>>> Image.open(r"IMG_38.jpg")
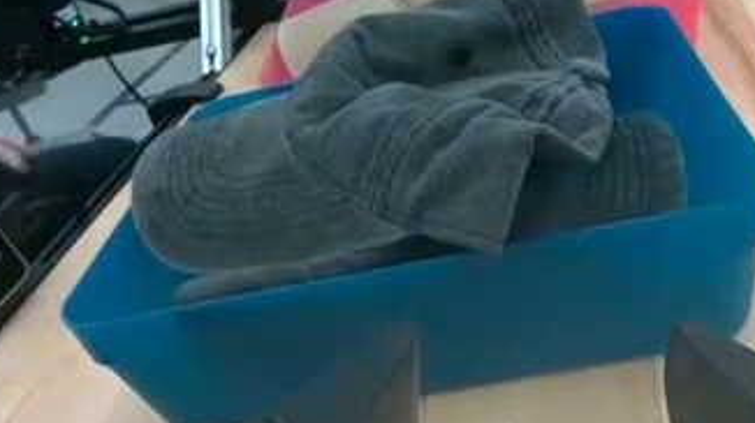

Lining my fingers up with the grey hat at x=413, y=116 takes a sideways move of 0.033 meters left.
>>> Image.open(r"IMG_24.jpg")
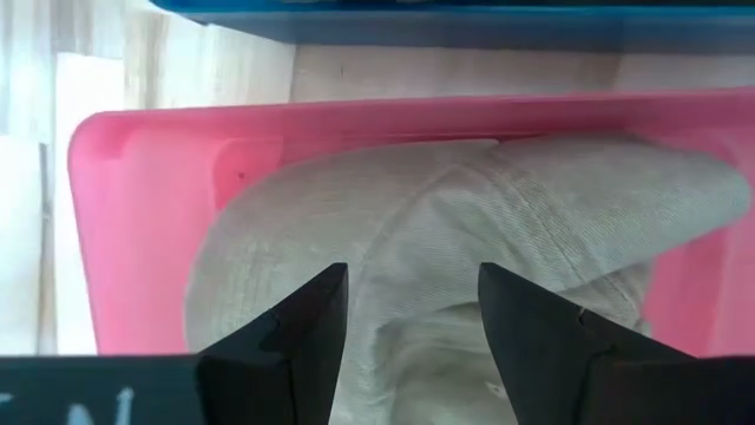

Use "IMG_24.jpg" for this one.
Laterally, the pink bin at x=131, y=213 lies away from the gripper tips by 0.112 meters left.
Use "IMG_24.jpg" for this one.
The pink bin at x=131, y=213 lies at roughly 0.155 meters from the camera.
